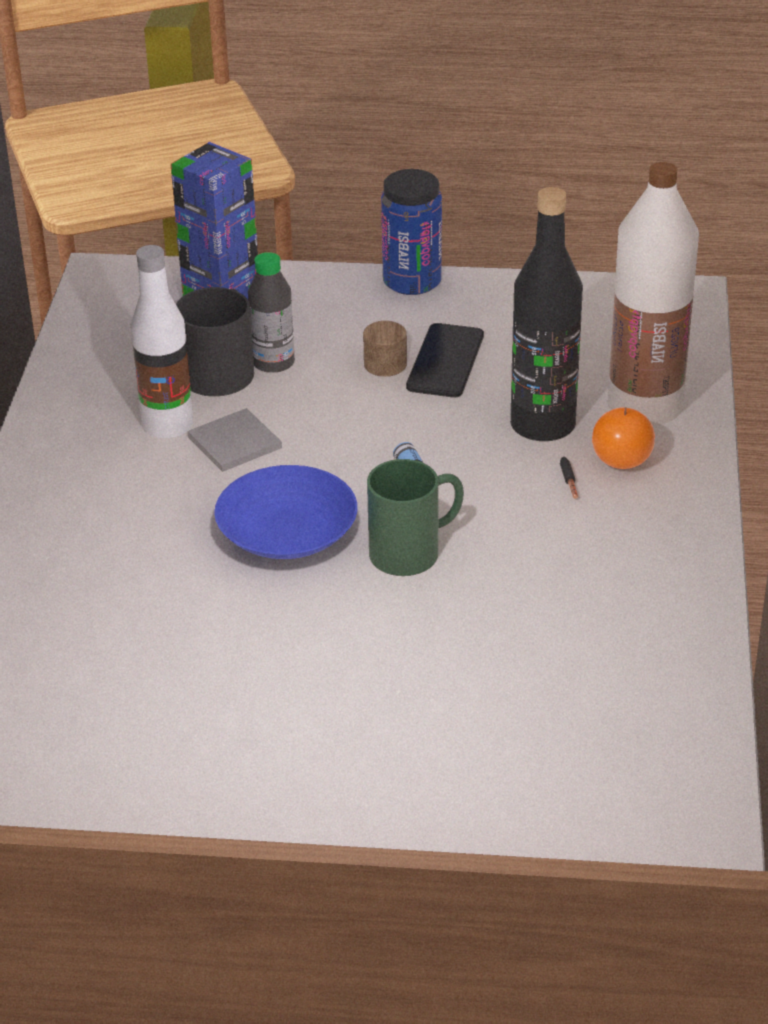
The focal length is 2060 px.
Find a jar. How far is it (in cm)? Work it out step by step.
Location: (411, 231)
Edges: (411, 169), (411, 294)
Span in the image = 294 - 169 = 125 px
True span ~ 15.6 cm
Distance = focal length * true span / span in the image = 2060 * 15.6 / 125 = 257.1 cm
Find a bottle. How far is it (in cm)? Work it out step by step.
Location: (653, 301)
Edges: (615, 289), (692, 296)
Span in the image = sqrt((692 - 615)**2 + (296 - 289)**2) = 77 px
True span ~ 8.6 cm
Distance = focal length * true span / span in the image = 2060 * 8.6 / 77 = 230.1 cm
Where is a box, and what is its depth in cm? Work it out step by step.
Location: (215, 219)
Edges: (209, 142), (219, 286)
Span in the image = sqrt((219 - 209)**2 + (286 - 142)**2) = 144 px
True span ~ 17.3 cm
Distance = focal length * true span / span in the image = 2060 * 17.3 / 144 = 247.5 cm
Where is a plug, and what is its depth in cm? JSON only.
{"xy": [568, 475], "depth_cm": 228.4}
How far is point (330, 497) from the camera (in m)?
2.251
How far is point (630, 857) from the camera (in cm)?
186.3
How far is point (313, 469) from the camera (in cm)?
226.4
